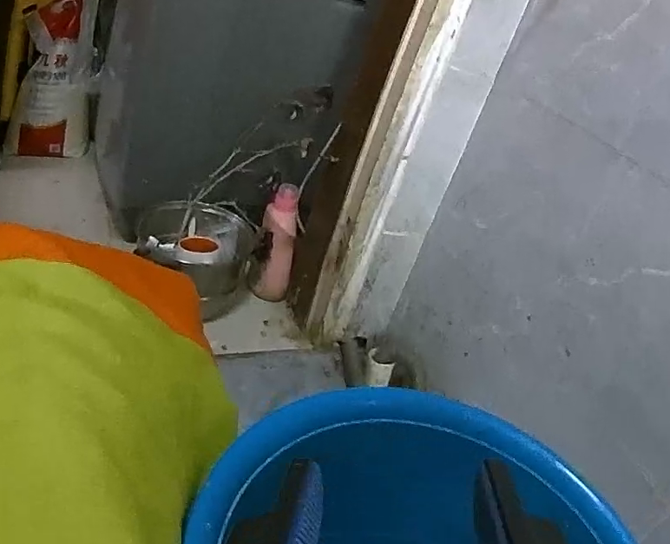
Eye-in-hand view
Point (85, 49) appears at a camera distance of 130 cm.
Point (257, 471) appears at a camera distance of 25 cm.
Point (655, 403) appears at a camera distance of 53 cm.
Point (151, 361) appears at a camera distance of 23 cm.
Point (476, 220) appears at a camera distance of 83 cm.
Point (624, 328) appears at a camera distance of 58 cm.
